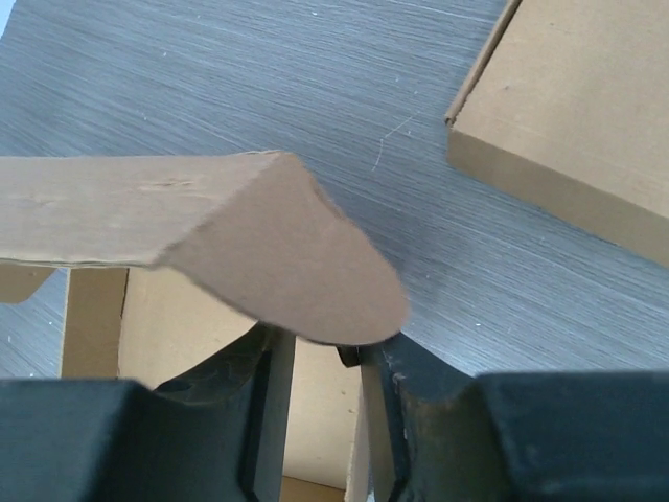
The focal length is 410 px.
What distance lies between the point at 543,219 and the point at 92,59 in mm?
510

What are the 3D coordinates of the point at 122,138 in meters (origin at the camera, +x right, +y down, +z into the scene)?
(-0.228, -0.129, 0.450)

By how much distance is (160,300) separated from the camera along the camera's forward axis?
392 millimetres

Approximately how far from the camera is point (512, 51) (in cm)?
26.7

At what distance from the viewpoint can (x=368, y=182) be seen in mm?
356

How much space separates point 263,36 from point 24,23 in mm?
350

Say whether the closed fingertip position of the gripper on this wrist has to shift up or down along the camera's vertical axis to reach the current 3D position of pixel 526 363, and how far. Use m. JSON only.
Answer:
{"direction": "down", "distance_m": 0.063}

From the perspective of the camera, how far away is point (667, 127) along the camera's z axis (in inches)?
9.30

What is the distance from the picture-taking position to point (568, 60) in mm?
255

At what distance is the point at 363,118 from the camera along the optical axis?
362 mm

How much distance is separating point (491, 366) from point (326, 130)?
0.24 metres

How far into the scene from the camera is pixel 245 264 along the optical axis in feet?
0.23

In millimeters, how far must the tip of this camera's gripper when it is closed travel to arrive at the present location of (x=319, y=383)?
227

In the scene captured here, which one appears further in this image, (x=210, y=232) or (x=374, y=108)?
(x=374, y=108)

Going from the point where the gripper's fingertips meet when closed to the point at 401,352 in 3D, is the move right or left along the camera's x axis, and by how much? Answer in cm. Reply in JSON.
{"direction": "right", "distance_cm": 1.9}

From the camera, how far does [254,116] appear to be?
0.40m

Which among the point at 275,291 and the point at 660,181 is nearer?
the point at 275,291

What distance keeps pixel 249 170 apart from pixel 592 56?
266 millimetres

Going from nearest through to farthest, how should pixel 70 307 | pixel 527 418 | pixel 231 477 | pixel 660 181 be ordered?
1. pixel 527 418
2. pixel 231 477
3. pixel 660 181
4. pixel 70 307

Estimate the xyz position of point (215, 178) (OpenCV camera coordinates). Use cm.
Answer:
(-2.3, -1.6, 8.4)

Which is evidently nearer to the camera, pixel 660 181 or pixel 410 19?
pixel 660 181

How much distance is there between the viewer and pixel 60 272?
46.3 centimetres

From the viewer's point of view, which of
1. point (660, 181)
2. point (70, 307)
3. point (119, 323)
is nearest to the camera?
point (660, 181)

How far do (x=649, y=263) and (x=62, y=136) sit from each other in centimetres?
59.3

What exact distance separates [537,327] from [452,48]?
0.775 ft

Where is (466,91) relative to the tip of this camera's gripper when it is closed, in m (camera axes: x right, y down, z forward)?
(0.094, -0.128, 0.124)

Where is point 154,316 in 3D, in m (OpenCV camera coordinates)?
(-0.168, 0.058, 0.394)
